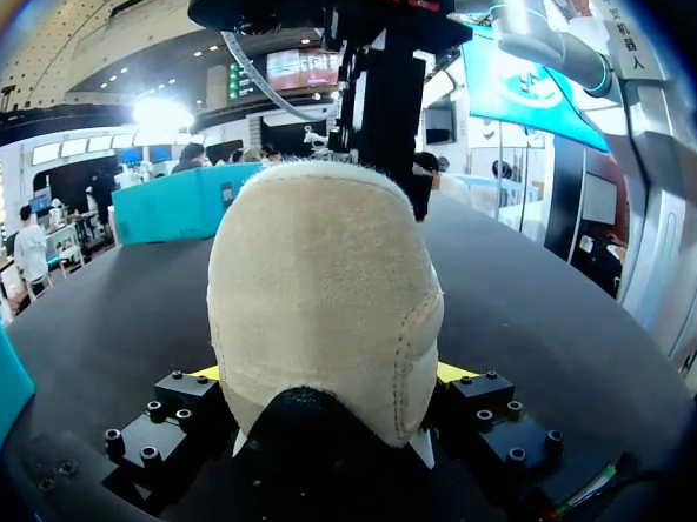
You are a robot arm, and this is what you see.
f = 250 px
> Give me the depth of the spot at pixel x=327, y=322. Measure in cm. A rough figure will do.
roughly 6 centimeters
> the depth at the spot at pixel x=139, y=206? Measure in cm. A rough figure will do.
roughly 39 centimeters
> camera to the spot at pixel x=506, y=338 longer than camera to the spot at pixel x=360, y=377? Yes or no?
yes
